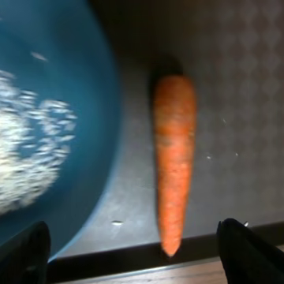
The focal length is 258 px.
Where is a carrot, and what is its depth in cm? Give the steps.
Position in the image: (173, 158)
Opposite edges: (156, 166), (192, 166)
Span in pixels = 192 - 156 = 36 px
Real span ~ 2.4 cm
Depth = focal length * real span / span in pixels = 258 * 2.4 / 36 = 17.2 cm
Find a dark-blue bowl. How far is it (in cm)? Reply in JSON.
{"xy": [93, 118], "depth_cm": 16.1}
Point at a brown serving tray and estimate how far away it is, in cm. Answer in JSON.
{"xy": [274, 118], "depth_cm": 19.9}
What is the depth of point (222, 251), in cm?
9.2
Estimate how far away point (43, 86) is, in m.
0.169
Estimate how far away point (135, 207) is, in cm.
20.1
